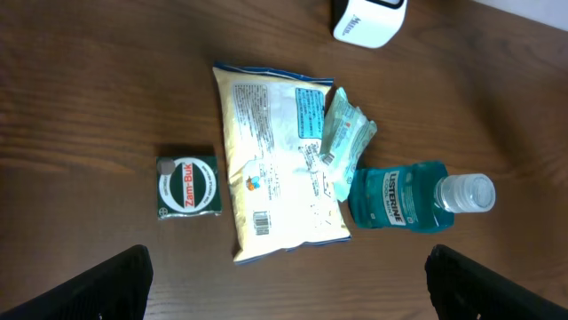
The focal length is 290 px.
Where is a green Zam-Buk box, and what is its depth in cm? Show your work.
Position in the image: (188, 173)
Endpoints: (187, 156), (189, 216)
Size in pixels = sqrt((189 - 187)^2 + (216 - 156)^2) = 60 px
True size ≈ 6.0 cm
Distance from the camera = focal length * true size / size in pixels = 290 * 6.0 / 60 = 29.0 cm
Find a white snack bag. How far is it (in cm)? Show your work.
Position in the image: (282, 195)
Endpoints: (272, 69), (292, 247)
Size in pixels = sqrt((292 - 272)^2 + (247 - 69)^2) = 179 px
True size ≈ 19.4 cm
Distance from the camera = focal length * true size / size in pixels = 290 * 19.4 / 179 = 31.4 cm
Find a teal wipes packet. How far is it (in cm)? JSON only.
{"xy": [350, 130], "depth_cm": 36.0}
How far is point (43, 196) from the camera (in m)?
0.268
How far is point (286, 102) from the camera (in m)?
0.296
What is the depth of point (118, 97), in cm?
30.5
